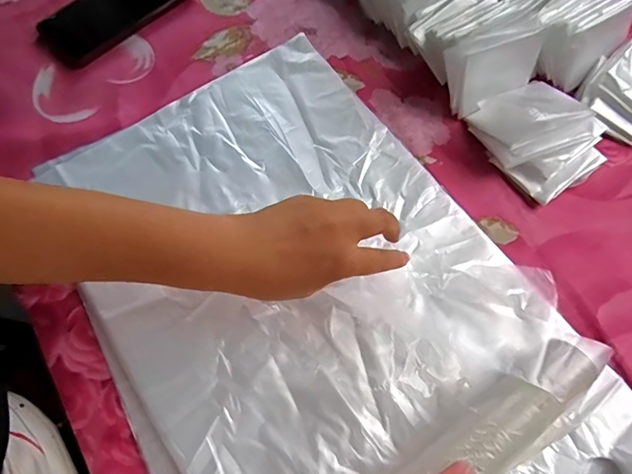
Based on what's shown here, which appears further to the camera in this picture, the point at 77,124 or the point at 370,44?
the point at 370,44

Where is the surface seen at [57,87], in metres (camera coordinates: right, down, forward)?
(-0.263, -0.151, 0.420)

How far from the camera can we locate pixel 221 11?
0.480 meters

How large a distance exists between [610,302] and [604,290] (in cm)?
1.1

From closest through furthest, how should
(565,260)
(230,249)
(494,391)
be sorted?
(230,249) → (494,391) → (565,260)

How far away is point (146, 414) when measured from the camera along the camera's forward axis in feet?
1.012

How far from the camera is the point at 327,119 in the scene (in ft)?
1.402

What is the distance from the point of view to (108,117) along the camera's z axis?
0.407 m

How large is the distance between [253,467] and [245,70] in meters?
0.363

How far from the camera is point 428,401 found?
1.072ft

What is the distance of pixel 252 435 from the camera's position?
307 millimetres

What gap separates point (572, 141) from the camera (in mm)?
416

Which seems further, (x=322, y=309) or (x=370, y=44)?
(x=370, y=44)

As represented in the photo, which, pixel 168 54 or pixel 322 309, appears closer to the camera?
pixel 322 309

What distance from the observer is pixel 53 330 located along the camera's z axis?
1.077 feet

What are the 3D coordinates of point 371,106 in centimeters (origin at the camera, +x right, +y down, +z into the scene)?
(5.4, -13.1, 44.4)

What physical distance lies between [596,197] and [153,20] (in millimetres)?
485

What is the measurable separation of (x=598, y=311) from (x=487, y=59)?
0.241 m

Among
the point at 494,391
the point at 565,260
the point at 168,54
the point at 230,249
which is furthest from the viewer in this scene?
the point at 168,54

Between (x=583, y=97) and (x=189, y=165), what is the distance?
0.395 metres

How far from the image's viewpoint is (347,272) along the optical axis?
0.285 m

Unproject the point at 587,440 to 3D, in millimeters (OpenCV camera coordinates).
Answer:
(196, 149, 327)

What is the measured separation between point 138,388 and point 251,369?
0.087 meters
